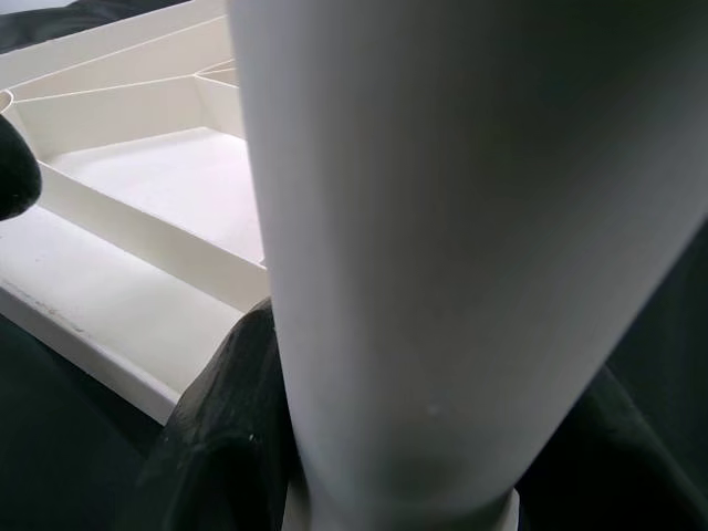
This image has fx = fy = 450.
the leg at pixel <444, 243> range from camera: 5 cm
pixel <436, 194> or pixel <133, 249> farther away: pixel <133, 249>
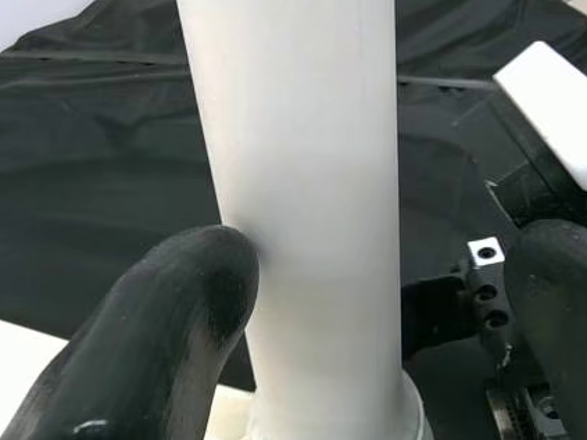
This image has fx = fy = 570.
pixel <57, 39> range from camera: 61 cm
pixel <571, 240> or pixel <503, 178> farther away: pixel <503, 178>
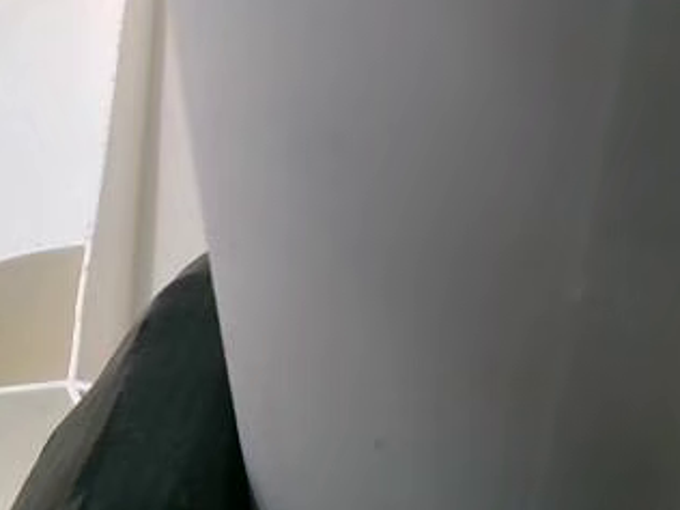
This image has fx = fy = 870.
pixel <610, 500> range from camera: 5 cm
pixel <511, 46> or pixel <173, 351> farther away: pixel <173, 351>
